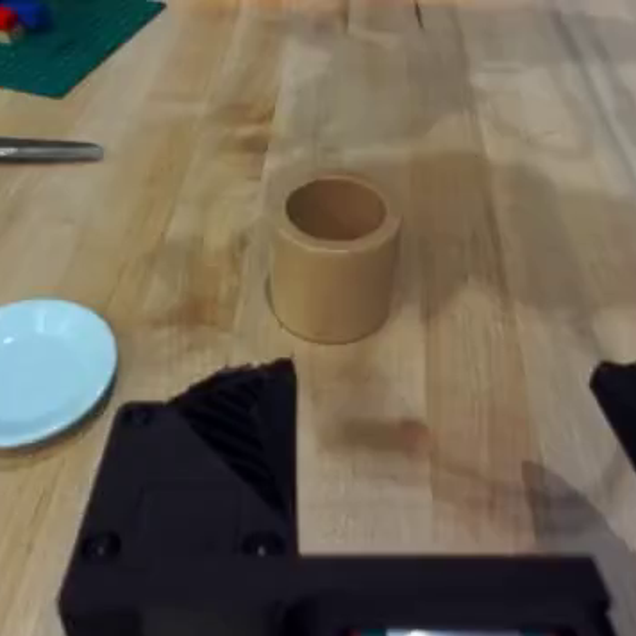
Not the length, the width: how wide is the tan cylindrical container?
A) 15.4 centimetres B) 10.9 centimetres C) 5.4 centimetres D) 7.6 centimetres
C
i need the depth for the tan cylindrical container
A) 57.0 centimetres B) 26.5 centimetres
B
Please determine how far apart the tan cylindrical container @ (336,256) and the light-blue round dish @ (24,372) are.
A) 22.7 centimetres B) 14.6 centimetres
B
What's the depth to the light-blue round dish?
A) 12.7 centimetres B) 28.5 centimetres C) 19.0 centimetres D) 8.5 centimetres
B
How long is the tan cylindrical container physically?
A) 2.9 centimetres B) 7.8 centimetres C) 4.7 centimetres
B
